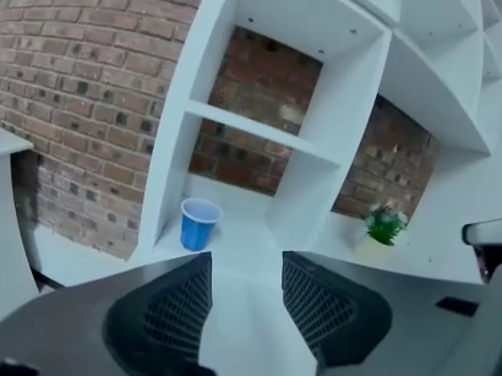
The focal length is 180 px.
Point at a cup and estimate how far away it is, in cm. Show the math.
Position in the image: (201, 222)
Opposite edges: (181, 225), (216, 225)
Apparent span = 216 - 181 = 35 px
Actual span ≈ 5.9 cm
Distance = focal length × actual span / apparent span = 180 × 5.9 / 35 = 30.3 cm
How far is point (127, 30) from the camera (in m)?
0.430
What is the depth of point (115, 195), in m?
0.557
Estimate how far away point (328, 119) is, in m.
0.365
